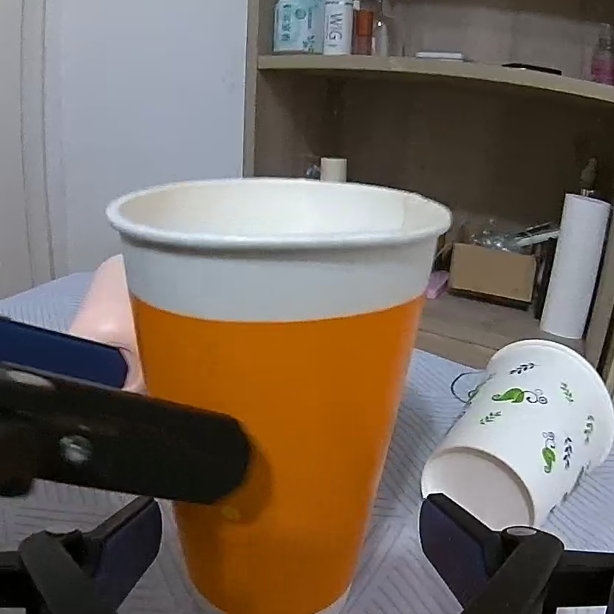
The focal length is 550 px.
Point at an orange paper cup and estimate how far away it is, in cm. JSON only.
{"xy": [277, 298], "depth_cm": 10.1}
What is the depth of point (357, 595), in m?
0.187
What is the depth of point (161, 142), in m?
1.154
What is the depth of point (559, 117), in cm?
68.7
